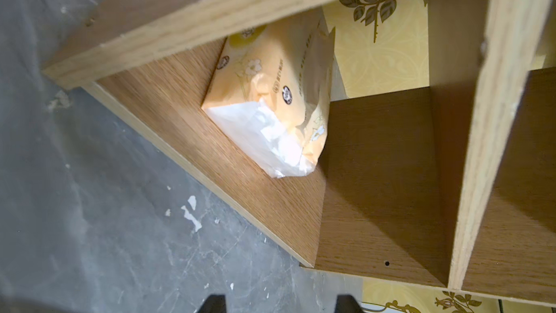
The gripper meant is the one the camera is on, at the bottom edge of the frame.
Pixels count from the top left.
fingertip distance (the tan tissue pack at pixel (x=267, y=100)) (inches) ... 4.2
